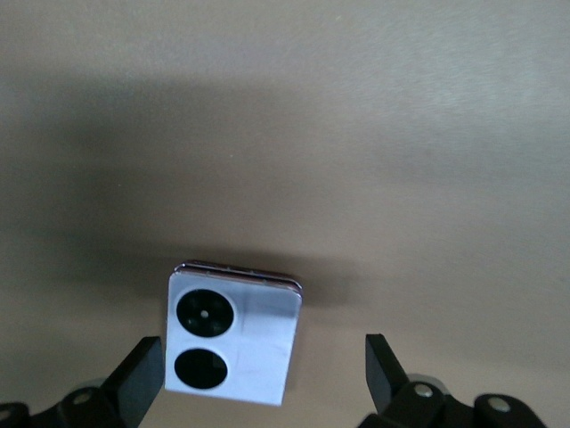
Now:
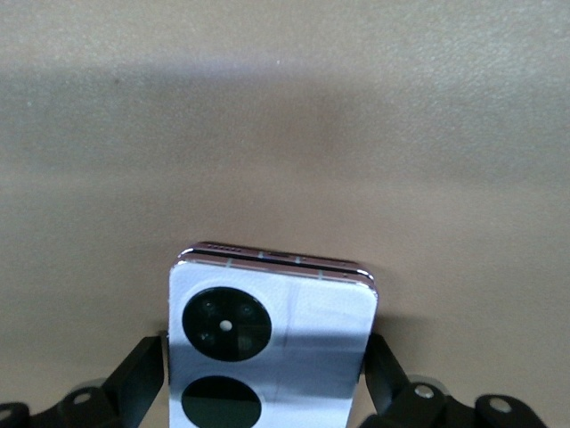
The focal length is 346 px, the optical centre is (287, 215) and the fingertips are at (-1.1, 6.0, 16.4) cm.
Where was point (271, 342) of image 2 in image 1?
[233, 325]
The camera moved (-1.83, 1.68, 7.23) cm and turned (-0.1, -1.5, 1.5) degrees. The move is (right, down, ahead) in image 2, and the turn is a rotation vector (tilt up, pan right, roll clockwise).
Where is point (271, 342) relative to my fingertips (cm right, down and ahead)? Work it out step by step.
Same point in image 1: (233, 325)
Lens distortion: small
With the camera's turn undone = (233, 325) rotated by (0.1, 1.5, -1.5) degrees = (245, 325)
Parallax in x = 245 - 271 = -26 px
Pixels from centre = 245 - 287 = -42 px
Depth = (focal length * move right - pixels from centre * move ahead) / parallax = (346 * (-1.83) - (-42) * 7.23) / (-26) = (-633.18 - (-303.66)) / (-26) = -329.52 / (-26) = 12.7 cm
Right of the camera = (x - centre x) * depth / focal length = (271 - 287) * 12.7 / 346 = -0.6 cm
Down from the camera = (y - centre y) * depth / focal length = (342 - 215) * 12.7 / 346 = 4.7 cm
Offset = (right, down, depth) - fingertips = (-0.6, 4.7, 12.7) - (-1.1, 6.0, 16.4) = (0.5, -1.3, -3.7) cm
Between the fingers? maybe
